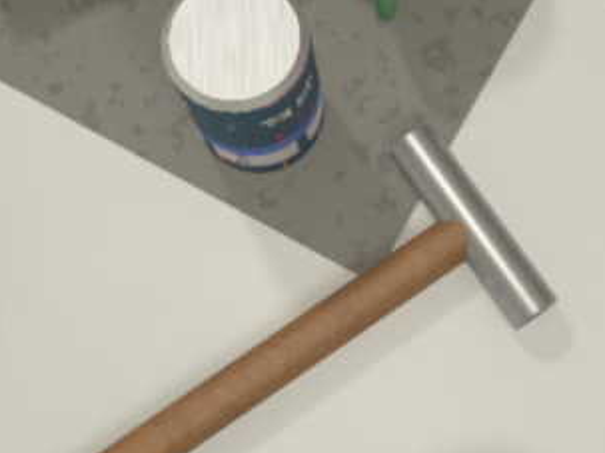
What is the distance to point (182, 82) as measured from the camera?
0.719 meters

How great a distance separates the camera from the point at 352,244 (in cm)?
82.1

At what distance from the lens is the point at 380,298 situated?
0.790 meters

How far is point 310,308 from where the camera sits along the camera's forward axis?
80.0 centimetres

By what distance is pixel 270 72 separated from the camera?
716 millimetres

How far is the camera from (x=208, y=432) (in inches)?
31.00
